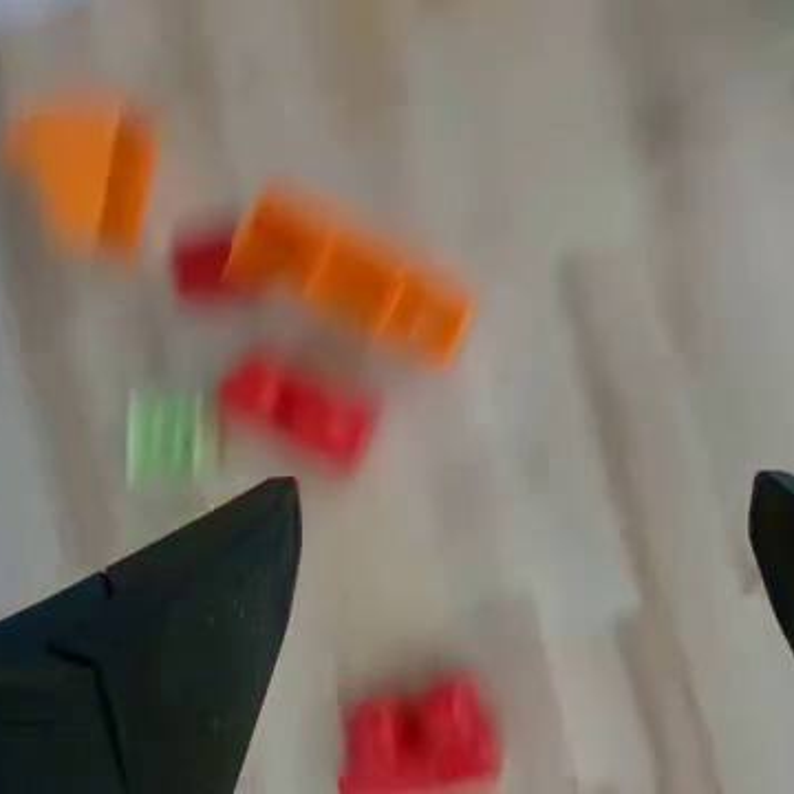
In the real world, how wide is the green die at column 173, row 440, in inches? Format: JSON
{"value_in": 1.4}
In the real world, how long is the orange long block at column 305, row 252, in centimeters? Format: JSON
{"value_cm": 9.5}
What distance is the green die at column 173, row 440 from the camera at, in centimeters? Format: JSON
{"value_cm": 30.3}
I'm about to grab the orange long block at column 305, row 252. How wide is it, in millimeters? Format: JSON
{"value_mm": 35}
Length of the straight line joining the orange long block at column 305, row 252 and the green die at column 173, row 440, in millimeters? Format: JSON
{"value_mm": 101}
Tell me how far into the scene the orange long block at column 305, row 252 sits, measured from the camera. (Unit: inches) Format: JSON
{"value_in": 10.8}
